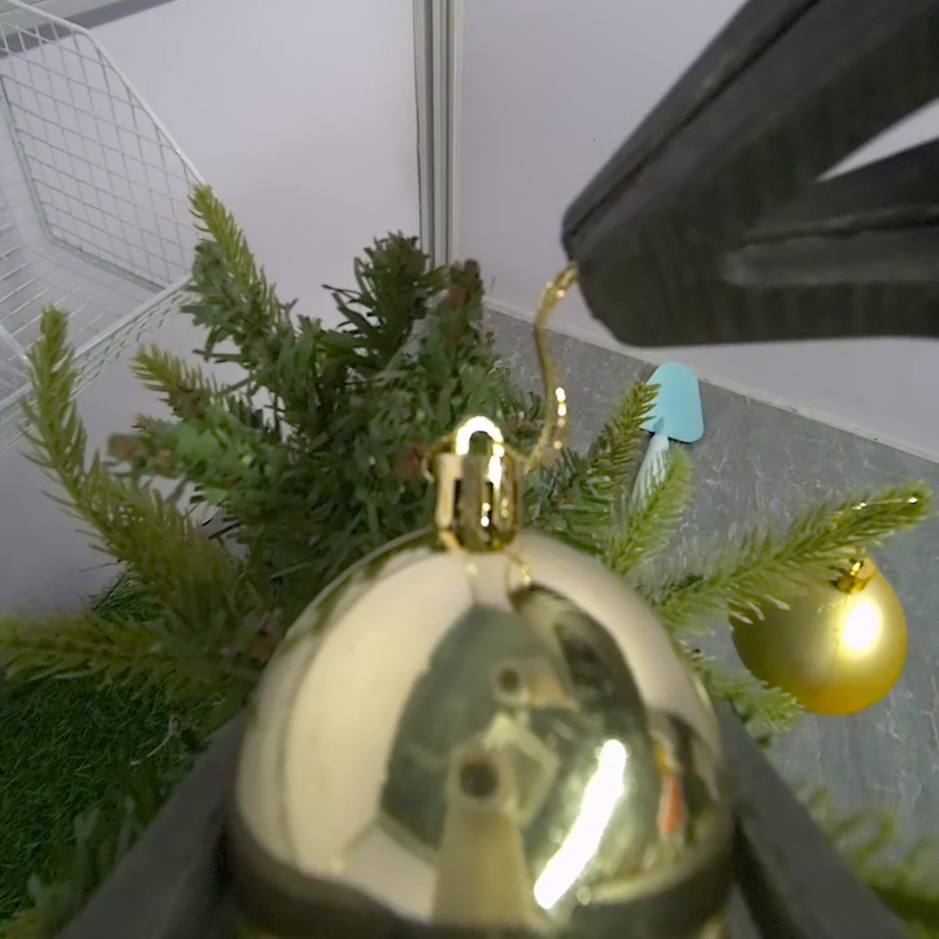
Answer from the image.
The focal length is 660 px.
Query: Which way along the image's horizontal axis does the smooth gold ornament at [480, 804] need to go to meet the gold bauble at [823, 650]? Reply with left or right.
Result: right
Query: Benchmarked against the gold bauble, is the smooth gold ornament farther or closer from the viewer's standpoint?
Result: closer
Query: is the gold bauble more than 8 cm across
Answer yes or no.
Result: no
